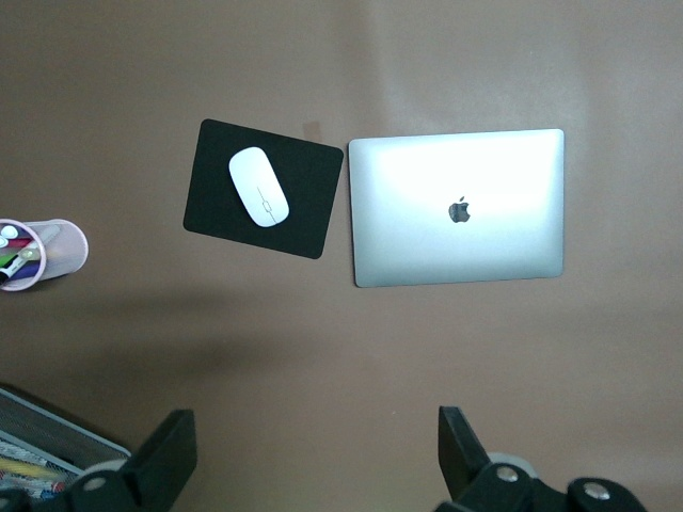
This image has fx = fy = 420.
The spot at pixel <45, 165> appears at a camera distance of 23.2 inches.
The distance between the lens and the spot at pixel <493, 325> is 24.1 inches.
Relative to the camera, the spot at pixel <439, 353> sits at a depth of 24.3 inches.
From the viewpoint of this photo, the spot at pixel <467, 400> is 24.6 inches away.
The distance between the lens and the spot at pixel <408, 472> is 25.2 inches.
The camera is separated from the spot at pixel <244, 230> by 23.5 inches.
